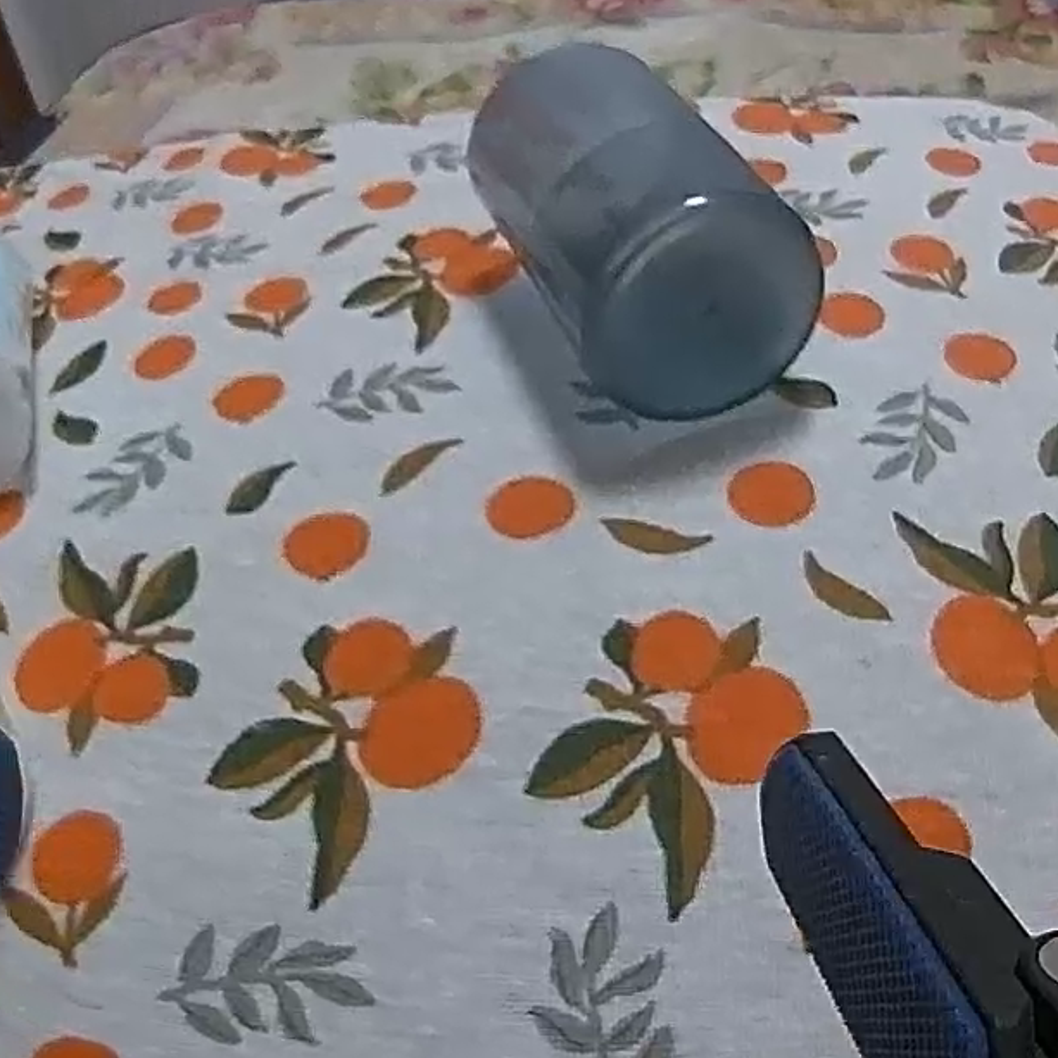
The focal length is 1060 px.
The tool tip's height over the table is 6.7 cm.
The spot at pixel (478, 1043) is 0.0 cm above the table.
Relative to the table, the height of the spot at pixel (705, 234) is 5.4 cm.
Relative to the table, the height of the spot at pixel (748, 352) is 1.8 cm.
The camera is 17.9 cm above the table.
